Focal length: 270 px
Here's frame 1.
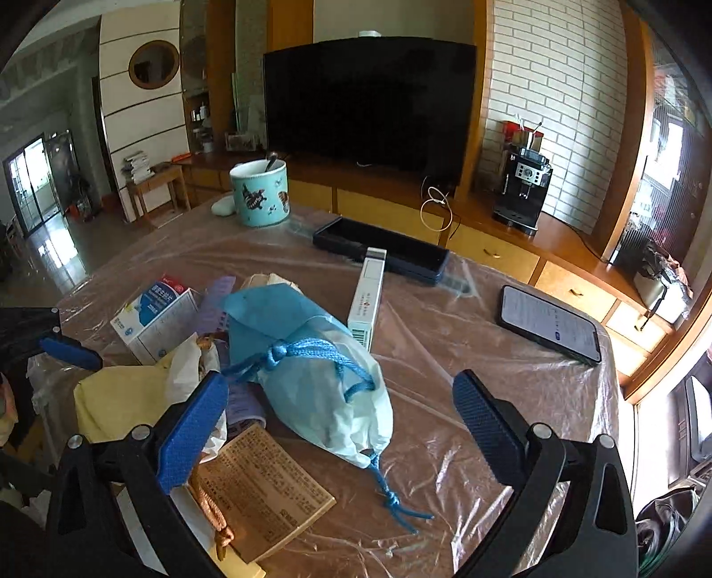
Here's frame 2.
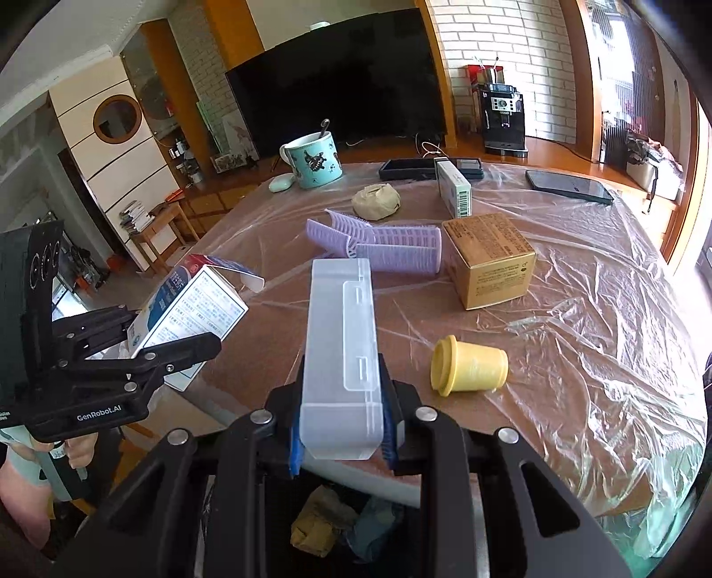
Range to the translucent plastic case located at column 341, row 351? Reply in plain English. I'd say 0.091 m.
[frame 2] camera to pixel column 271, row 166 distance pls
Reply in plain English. I'd say 1.673 m.
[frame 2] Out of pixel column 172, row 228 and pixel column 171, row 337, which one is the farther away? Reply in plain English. That would be pixel column 172, row 228.
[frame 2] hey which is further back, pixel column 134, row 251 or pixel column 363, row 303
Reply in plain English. That's pixel column 134, row 251.
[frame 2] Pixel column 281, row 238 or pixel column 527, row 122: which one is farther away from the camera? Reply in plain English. Pixel column 527, row 122, by depth.
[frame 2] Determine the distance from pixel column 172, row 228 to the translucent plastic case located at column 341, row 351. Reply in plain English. The distance is about 2.982 m.
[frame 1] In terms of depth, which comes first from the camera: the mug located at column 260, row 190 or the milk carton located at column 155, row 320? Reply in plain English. The nearer one is the milk carton.
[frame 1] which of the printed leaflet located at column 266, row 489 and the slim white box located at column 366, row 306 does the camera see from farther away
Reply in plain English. The farther one is the slim white box.
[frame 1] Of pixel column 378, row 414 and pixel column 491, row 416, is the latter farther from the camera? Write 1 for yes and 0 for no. 0
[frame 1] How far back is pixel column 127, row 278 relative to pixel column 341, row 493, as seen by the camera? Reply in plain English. Around 0.152 m, I think.
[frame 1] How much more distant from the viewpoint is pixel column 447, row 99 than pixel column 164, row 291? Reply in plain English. by 0.704 m
